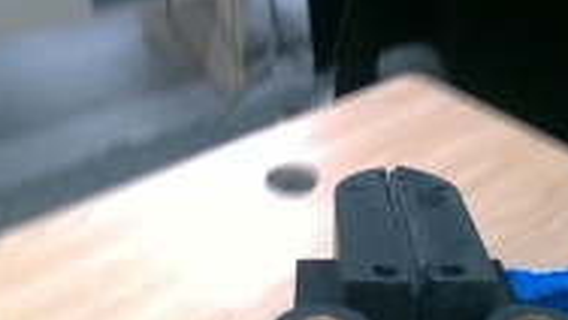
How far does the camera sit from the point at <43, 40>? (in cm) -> approx. 224.1 centimetres
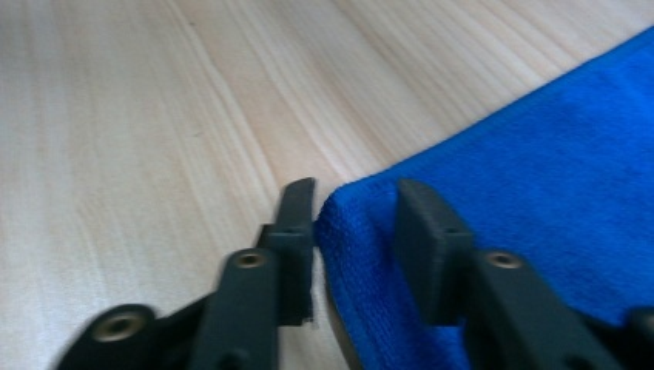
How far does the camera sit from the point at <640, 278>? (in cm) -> approx. 10.1 centimetres
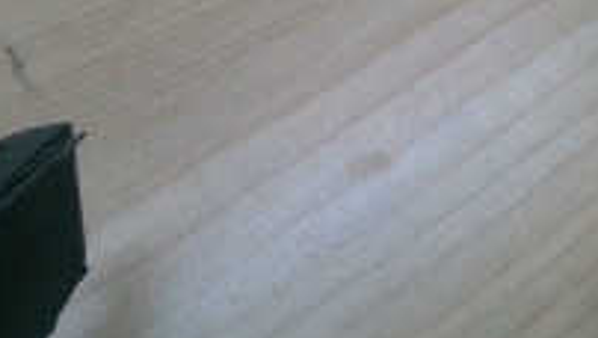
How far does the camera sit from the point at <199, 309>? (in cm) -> approx. 12.3 centimetres
